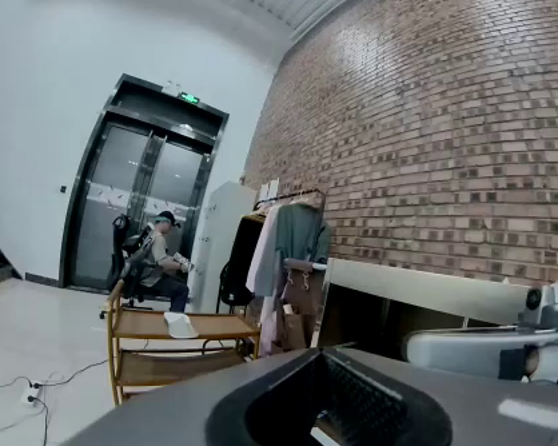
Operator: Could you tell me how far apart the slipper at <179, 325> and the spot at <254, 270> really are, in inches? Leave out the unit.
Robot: 19.3
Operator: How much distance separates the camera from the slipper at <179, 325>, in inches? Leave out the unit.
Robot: 30.7
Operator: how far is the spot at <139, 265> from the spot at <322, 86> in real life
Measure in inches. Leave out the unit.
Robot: 106.8
